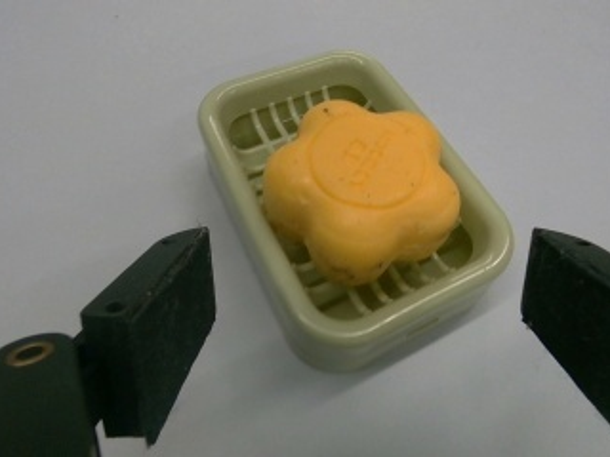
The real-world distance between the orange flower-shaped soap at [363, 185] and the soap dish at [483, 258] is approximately 4.8 cm.
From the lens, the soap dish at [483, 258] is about 13.6 cm away.
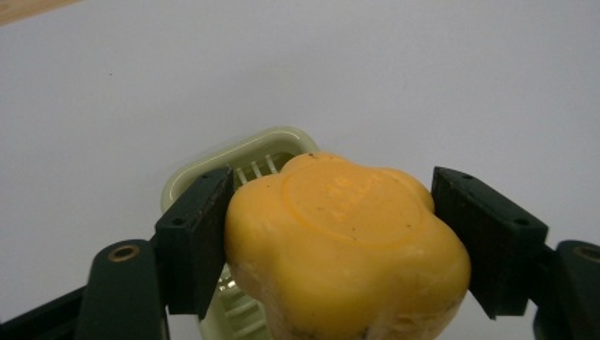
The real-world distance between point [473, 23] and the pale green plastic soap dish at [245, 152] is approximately 21.1 cm.
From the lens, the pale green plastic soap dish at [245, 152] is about 16.5 cm away.
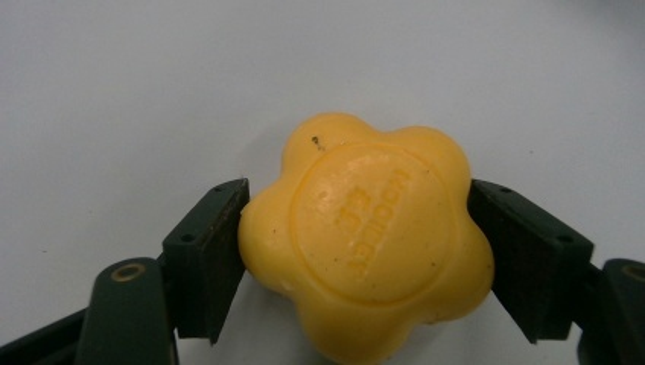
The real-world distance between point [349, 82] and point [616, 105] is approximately 10.4 cm.
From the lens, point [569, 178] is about 11.8 cm away.
